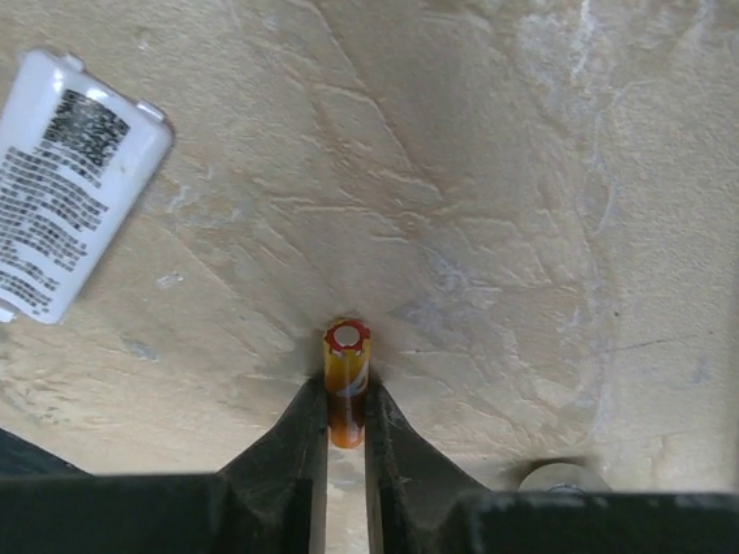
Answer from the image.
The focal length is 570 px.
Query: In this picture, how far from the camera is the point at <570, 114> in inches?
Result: 3.6
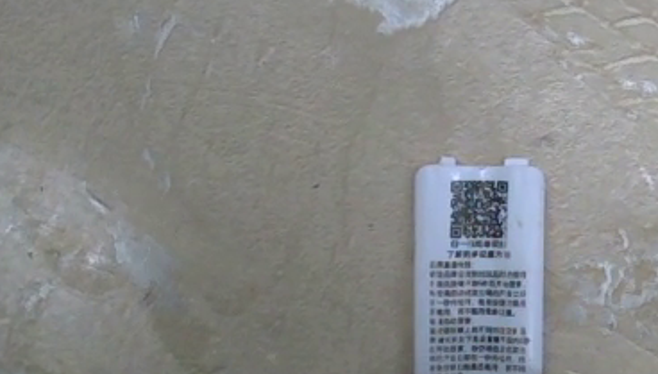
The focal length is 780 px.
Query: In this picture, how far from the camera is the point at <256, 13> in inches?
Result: 5.8
